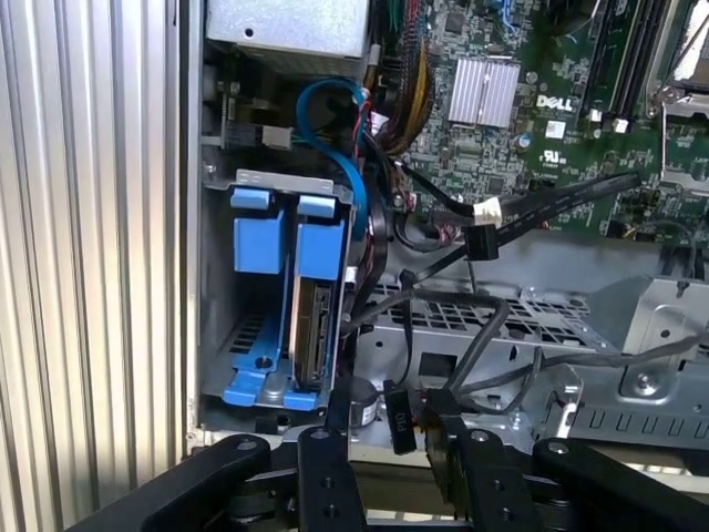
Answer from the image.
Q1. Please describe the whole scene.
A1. An open computer case with a green Dell circuit board, many cables and two blue drive caddies lies beside a ribbed, silvery surface. A black gripper reaches in from the bottom edge and is close to a small black connector on a cable.

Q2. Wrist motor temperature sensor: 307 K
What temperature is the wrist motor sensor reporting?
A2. 307 K

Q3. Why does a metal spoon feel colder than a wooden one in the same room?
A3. Metal conducts heat away from your hand faster than wood does.

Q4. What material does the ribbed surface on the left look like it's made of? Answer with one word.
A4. Metal

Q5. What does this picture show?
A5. It shows the inside of an open Dell computer, with blue drive caddies, cables and a green circuit board, seen above a black robotic gripper.

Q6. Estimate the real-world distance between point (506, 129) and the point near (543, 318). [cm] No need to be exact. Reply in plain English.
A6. The distance is about 14cm.

